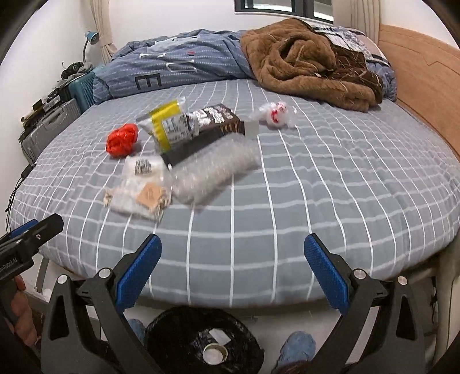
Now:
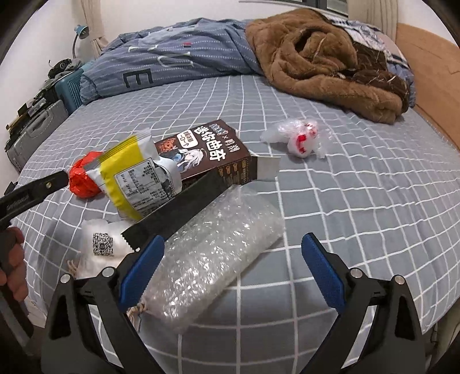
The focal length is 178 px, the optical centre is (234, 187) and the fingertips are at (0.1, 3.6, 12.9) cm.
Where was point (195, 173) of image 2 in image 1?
[206, 128]
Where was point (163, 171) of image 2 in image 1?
[191, 120]
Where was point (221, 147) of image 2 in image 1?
[221, 116]
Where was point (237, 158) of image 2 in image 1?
[231, 121]
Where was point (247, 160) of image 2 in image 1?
[237, 123]
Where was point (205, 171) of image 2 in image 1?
[212, 128]
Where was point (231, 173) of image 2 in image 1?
[227, 130]
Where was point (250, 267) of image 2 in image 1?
[240, 178]
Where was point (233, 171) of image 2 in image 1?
[229, 128]
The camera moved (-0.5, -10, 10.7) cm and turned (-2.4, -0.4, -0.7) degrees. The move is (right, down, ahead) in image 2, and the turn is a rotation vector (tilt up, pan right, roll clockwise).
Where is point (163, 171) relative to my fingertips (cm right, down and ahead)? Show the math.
In image 1: (191, 120)
Lens distortion: too large to triangulate
Depth ≈ 14.0 cm
Right of the camera ≈ -5.9 cm
Down from the camera ≈ -1.4 cm
Offset = (right, down, depth) - fingertips = (-5.9, -1.4, 14.0) - (0.1, 3.6, 12.9) = (-6.0, -5.0, 1.1) cm
Between the fingers? no
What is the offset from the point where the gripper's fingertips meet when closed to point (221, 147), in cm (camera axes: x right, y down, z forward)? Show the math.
In image 1: (221, 116)
Lens distortion: too large to triangulate
Depth ≈ 20.6 cm
Right of the camera = (x - centre x) × depth / focal length = (221 - 234) × 20.6 / 178 = -1.5 cm
Down from the camera = (y - centre y) × depth / focal length = (147 - 187) × 20.6 / 178 = -4.6 cm
Offset = (right, down, depth) - fingertips = (-1.5, -4.6, 20.6) - (0.1, 3.6, 12.9) = (-1.6, -8.2, 7.7) cm
Between the fingers? no
